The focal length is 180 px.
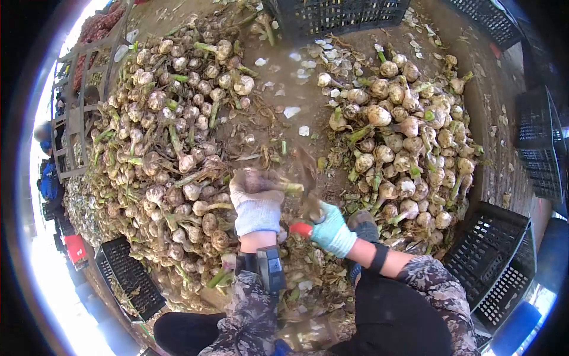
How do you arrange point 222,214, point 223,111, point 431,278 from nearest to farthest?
1. point 431,278
2. point 222,214
3. point 223,111

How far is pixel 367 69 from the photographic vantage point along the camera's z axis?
44.9 cm

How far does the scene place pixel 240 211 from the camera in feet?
0.953

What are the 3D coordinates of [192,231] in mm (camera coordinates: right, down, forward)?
(-279, 127, 398)

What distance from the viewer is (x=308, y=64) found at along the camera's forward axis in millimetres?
451

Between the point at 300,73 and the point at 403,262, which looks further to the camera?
the point at 300,73

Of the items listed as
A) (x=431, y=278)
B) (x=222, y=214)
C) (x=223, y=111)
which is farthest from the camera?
(x=223, y=111)

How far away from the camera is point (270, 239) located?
0.281 m

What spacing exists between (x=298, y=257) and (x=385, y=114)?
0.401m

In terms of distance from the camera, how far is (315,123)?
0.475 metres

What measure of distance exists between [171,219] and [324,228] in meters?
0.375

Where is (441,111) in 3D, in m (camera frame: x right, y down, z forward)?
(0.364, -0.183, 0.342)

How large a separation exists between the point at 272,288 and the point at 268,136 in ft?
1.241

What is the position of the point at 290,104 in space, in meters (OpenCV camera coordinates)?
(-0.029, -0.214, 0.472)

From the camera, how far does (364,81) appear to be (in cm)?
44.7

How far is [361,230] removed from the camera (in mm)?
446

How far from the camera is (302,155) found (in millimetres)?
479

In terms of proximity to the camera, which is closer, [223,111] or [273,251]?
[273,251]

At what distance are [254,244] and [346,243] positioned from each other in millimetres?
151

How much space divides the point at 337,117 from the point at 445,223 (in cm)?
43.5

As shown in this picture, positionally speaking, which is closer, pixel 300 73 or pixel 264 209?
pixel 264 209

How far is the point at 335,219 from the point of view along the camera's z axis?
0.998 ft

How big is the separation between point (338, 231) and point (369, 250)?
0.214ft
